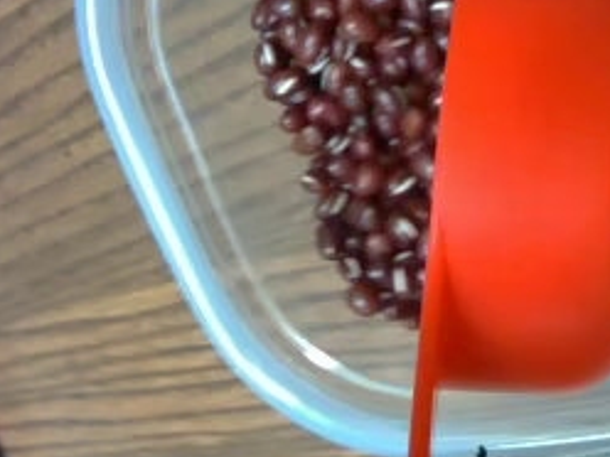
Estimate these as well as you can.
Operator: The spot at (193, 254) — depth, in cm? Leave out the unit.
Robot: 14.5
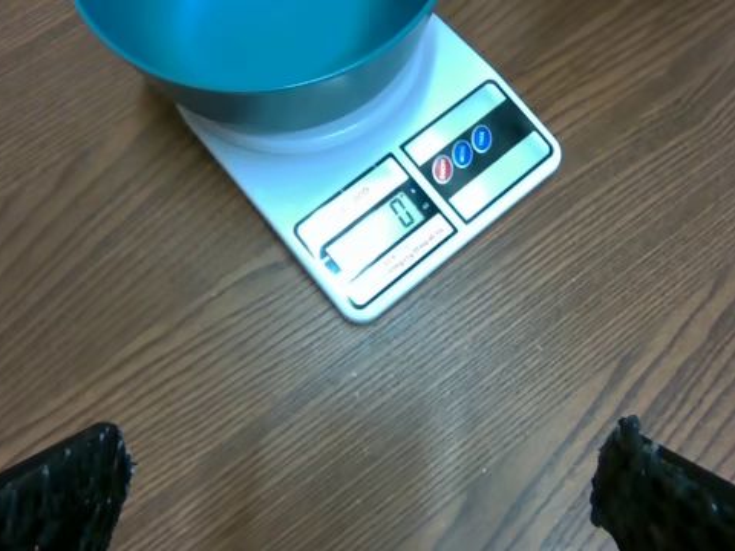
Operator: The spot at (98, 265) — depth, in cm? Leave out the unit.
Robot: 27.5
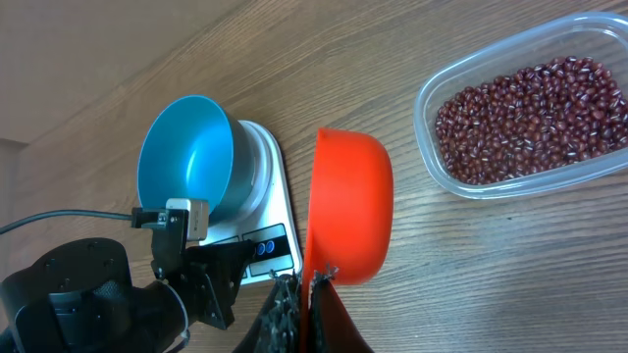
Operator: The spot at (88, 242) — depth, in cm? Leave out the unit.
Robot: 23.7
